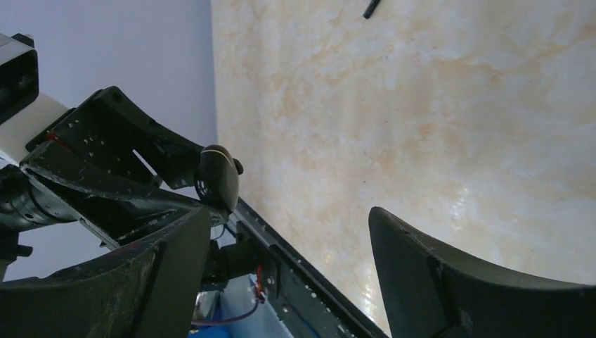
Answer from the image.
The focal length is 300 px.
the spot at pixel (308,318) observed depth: 44 centimeters.
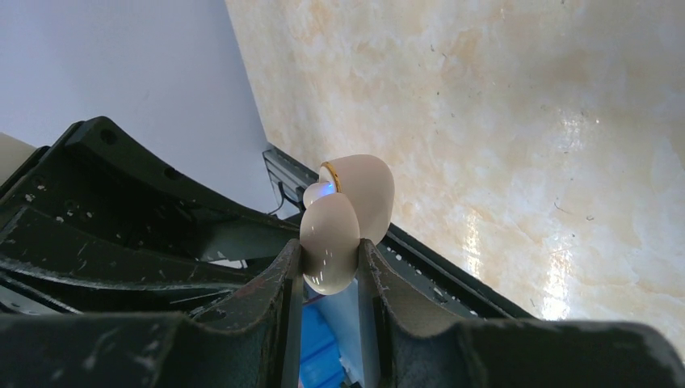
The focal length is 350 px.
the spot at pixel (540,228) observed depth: 21 centimeters.
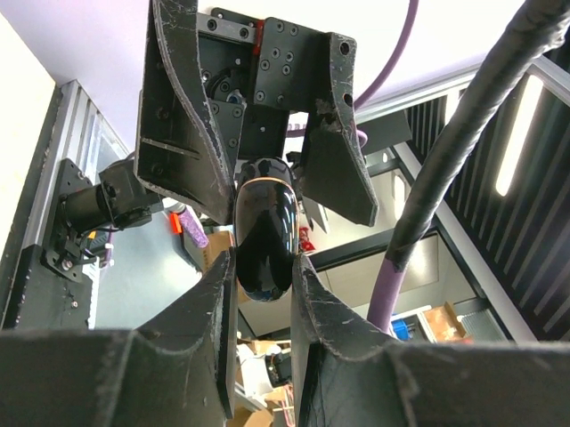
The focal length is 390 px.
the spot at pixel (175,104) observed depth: 20 centimeters.
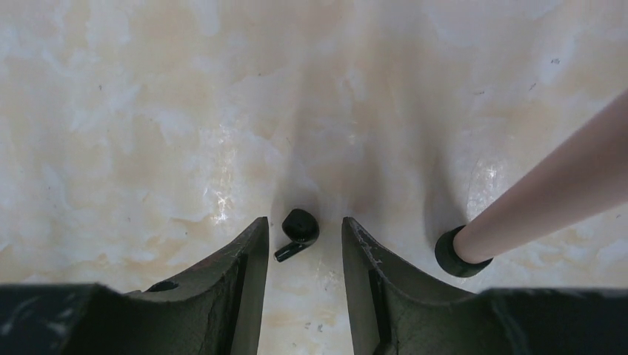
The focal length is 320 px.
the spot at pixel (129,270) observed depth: 19 centimeters.
